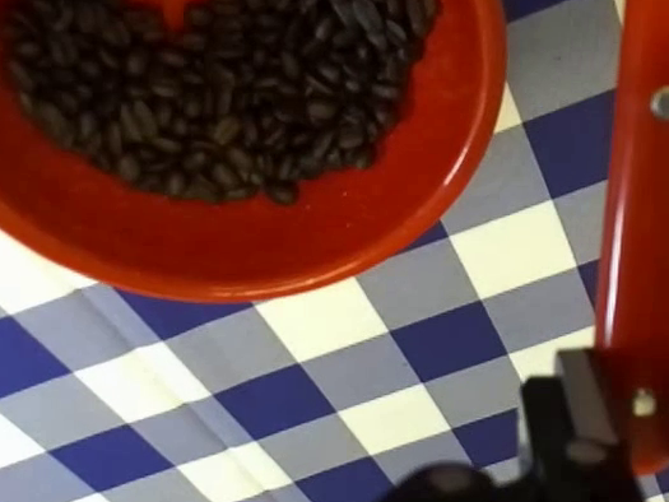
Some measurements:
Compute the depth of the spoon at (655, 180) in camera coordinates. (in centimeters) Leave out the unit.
14.9

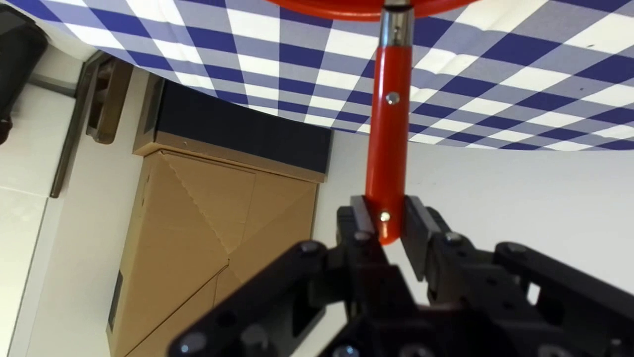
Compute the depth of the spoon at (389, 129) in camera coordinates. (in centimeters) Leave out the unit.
15.1

